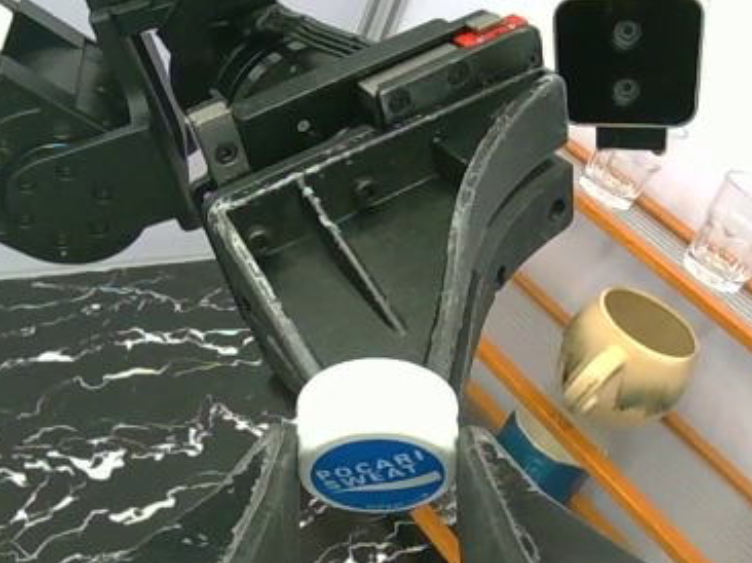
Work out the camera-relative left/right, up/down and forward/back move that takes the white cap near column 374, row 420 to the spot where the blue label near column 370, row 473 is. [centimeters]
0.1 cm to the left, 1.0 cm down and 0.6 cm forward
With the gripper camera view in mind, would the white cap near column 374, row 420 be narrower than 6.2 cm? (yes/no)
yes
